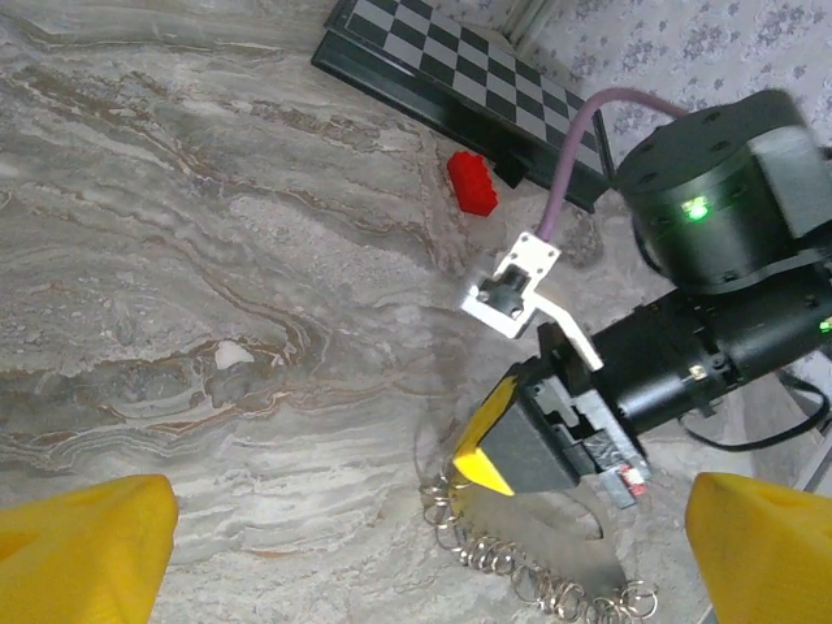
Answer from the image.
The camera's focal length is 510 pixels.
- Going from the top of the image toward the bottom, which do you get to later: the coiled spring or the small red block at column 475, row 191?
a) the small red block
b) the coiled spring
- b)
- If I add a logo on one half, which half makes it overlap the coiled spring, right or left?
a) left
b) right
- b)
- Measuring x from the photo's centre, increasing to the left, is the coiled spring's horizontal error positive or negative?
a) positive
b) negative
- b)
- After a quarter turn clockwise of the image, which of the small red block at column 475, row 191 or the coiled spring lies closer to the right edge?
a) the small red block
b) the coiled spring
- a)
